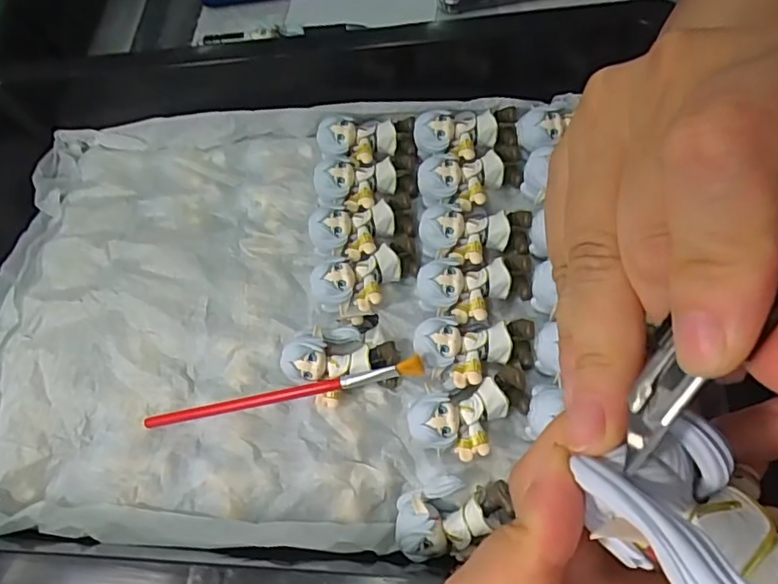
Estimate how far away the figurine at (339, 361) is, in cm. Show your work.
Edge pixels: (298, 383), (378, 326)
Actual size across the view: about 5.4 cm
Size in the image = sqrt((378 - 298)^2 + (383 - 326)^2) = 98 px
Focal length: about 550 px
Distance = focal length * actual size / size in the image = 550 * 5.4 / 98 = 30.3 cm
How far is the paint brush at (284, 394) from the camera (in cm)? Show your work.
Edge pixels: (143, 420), (423, 364)
Actual size across the view: about 15.5 cm
Size in the image = sqrt((423 - 143)^2 + (420 - 364)^2) = 286 px
Distance = focal length * actual size / size in the image = 550 * 15.5 / 286 = 29.8 cm
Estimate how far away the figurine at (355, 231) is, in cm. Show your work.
Edge pixels: (309, 235), (415, 221)
Actual size across the view: about 6.4 cm
Size in the image = sqrt((415 - 309)^2 + (235 - 221)^2) = 107 px
Distance = focal length * actual size / size in the image = 550 * 6.4 / 107 = 32.9 cm
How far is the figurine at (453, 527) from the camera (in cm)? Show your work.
Edge pixels: (395, 530), (514, 515)
Actual size across the view: about 5.8 cm
Size in the image = sqrt((514 - 395)^2 + (530 - 515)^2) = 120 px
Distance = focal length * actual size / size in the image = 550 * 5.8 / 120 = 26.6 cm
